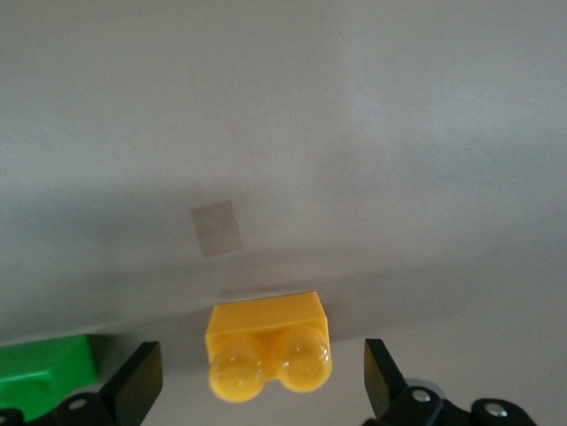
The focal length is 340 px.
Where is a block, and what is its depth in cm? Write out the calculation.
Position in the image: (260, 341)
Endpoints: (208, 356), (329, 339)
Apparent span = sqrt((329 - 208)^2 + (356 - 339)^2) = 122 px
Real span: about 6.0 cm
Distance = focal length * real span / apparent span = 340 * 6.0 / 122 = 16.7 cm
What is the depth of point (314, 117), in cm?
19.6
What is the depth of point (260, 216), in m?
0.200
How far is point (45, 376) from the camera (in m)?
0.167
